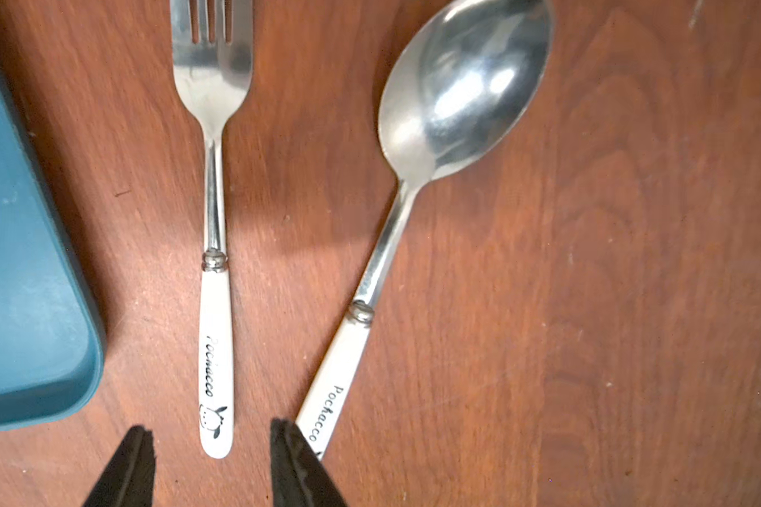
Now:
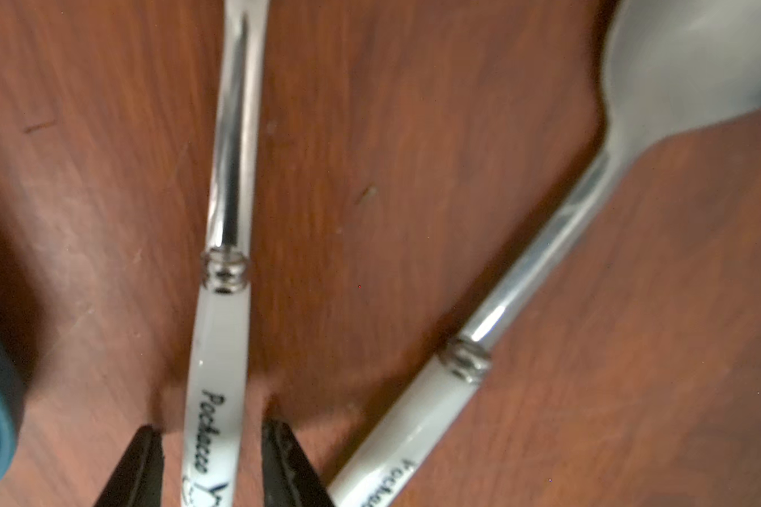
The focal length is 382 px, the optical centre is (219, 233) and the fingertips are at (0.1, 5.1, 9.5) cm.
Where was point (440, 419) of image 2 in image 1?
[351, 355]
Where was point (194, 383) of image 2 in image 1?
[201, 330]
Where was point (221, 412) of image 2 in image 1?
[219, 350]
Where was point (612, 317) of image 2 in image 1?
[451, 288]
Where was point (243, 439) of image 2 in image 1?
[235, 371]
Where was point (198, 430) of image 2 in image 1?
[206, 364]
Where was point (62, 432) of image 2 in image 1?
[124, 382]
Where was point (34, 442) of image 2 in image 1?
[106, 390]
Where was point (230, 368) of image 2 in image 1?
[221, 319]
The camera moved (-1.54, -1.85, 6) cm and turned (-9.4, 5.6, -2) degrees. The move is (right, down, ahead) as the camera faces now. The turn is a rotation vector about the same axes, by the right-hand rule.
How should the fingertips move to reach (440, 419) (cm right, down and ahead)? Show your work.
In image 1: (351, 355)
Lens distortion: small
Corrected for the turn = (351, 355) rotated by (9.4, -5.6, 2) degrees = (303, 290)
Disparity in x = 303 - 440 = -137 px
Pixels from centre = 303 - 219 = 84 px
Depth = (focal length * move right - pixels from centre * move ahead) / disparity = (382 * (-1.54) - 84 * 6) / (-137) = (-588.28 - 504) / (-137) = -1092.28 / (-137) = 8.0 cm
Right of the camera ~ 4.6 cm
Down from the camera ~ 3.6 cm
From the fingertips = (right, down, depth) - fingertips = (4.6, 3.6, 8.0) - (0.1, 5.1, 9.5) = (4.5, -1.5, -1.5) cm
Between the fingers? no
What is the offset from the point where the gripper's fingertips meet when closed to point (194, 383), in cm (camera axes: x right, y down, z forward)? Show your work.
In image 1: (201, 330)
Lens distortion: small
Corrected for the turn = (201, 330) rotated by (9.4, -5.6, 2) degrees = (162, 265)
Disparity in y = 265 - 383 = -118 px
Pixels from centre = 265 - 233 = 32 px
Depth = (focal length * move down - pixels from centre * move ahead) / disparity = (382 * (-1.85) - 32 * 6) / (-118) = (-706.7 - 192) / (-118) = -898.7 / (-118) = 7.6 cm
Right of the camera ~ -0.5 cm
Down from the camera ~ 2.8 cm
From the fingertips = (right, down, depth) - fingertips = (-0.5, 2.8, 7.6) - (0.1, 5.1, 9.5) = (-0.6, -2.3, -1.9) cm
Between the fingers? no
